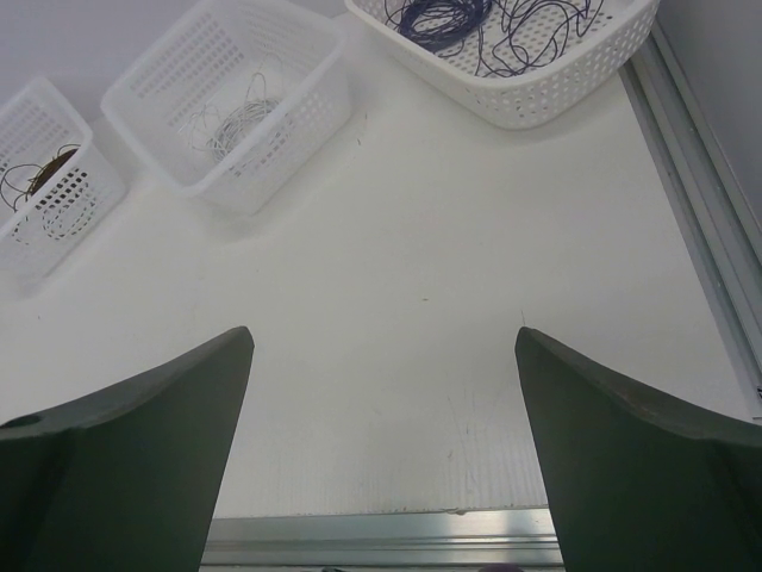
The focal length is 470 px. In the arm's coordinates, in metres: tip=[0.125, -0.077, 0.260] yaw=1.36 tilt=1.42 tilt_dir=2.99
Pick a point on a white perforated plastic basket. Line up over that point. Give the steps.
White perforated plastic basket: pixel (528, 100)
Where the gripper would land: (504, 461)
Gap right in the picture ≈ 0.071 m
Gap up in the picture ≈ 0.310 m
Picture right, in the arm's axes = (cos(yaw), sin(yaw)) = (cos(1.36), sin(1.36)) = (0.209, 0.978)
Picture up, in the arm's axes = (-sin(yaw), cos(yaw)) = (-0.978, 0.209)
Move = gap right × picture right + gap up × picture up = 0.071 × (0.209, 0.978) + 0.310 × (-0.978, 0.209) = (-0.288, 0.134) m
New position = tip + move = (0.125, -0.077) + (-0.288, 0.134) = (-0.163, 0.057) m
Length of the move = √((-0.288)² + 0.134²) = 0.318 m
Lined up before the move (within 0.02 m)? 0.318 ≥ 0.02, so no
